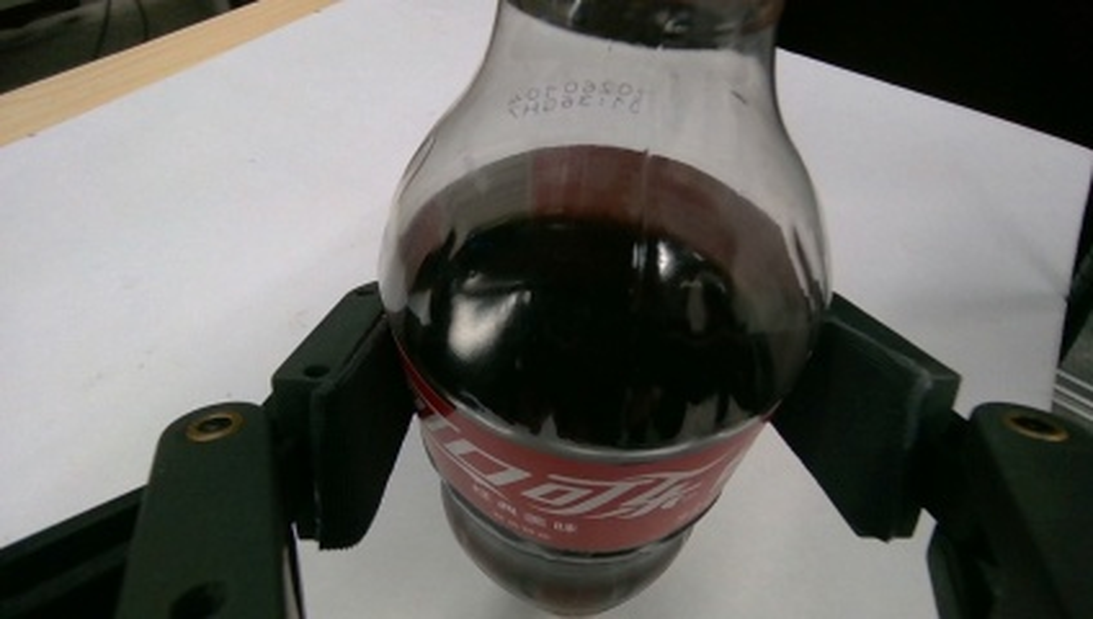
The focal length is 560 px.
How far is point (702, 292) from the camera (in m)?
0.071
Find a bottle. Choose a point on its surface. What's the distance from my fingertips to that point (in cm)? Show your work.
Where the fingertips would meet: at (594, 347), depth ~ 11.4 cm
Bottle: at (604, 256), depth ~ 6.9 cm
Ahead = object depth - fingertip depth = 6.9 - 11.4 = -4.5 cm
Right of the fingertips ~ -0.2 cm
Down from the fingertips ~ -1.4 cm
Straight-line distance = sqrt(ahead**2 + right**2 + down**2) = sqrt((-4.5)**2 + (-0.2)**2 + (-1.4)**2) = 4.7 cm
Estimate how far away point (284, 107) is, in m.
0.337
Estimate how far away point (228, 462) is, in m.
0.065
